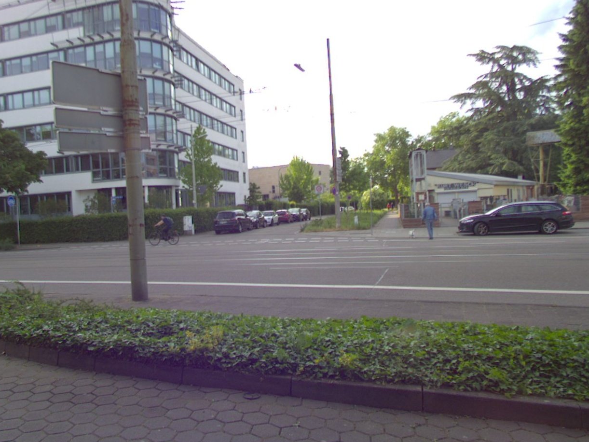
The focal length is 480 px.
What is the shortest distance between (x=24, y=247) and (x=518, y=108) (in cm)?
7133

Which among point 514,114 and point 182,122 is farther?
point 514,114

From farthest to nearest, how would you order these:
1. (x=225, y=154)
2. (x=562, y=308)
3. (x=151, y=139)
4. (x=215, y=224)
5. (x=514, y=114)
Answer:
(x=514, y=114) → (x=225, y=154) → (x=215, y=224) → (x=151, y=139) → (x=562, y=308)

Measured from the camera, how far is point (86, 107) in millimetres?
8569

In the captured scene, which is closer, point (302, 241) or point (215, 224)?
point (302, 241)

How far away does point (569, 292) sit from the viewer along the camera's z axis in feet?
30.8

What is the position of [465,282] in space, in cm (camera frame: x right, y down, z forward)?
(356, 126, 1072)

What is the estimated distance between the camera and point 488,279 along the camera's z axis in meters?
10.9

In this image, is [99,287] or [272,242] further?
[272,242]

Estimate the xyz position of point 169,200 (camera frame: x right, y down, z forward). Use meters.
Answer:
(-9.87, -1.53, 36.87)

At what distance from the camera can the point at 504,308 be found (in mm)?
7770

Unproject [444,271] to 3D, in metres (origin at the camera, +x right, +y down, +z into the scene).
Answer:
(3.60, 1.19, 12.32)

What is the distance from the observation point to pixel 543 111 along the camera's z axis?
82.0 m

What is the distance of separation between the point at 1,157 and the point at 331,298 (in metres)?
33.3

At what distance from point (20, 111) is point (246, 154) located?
37.6m

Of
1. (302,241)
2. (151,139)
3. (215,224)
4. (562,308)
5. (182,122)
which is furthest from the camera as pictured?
(182,122)

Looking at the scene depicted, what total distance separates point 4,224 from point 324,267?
36.6 meters

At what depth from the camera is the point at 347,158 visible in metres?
40.1

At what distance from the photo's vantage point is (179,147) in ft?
165

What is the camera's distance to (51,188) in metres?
40.9

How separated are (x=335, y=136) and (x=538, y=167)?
5080 cm

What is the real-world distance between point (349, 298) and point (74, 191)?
37.4m

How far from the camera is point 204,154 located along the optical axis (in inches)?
1620
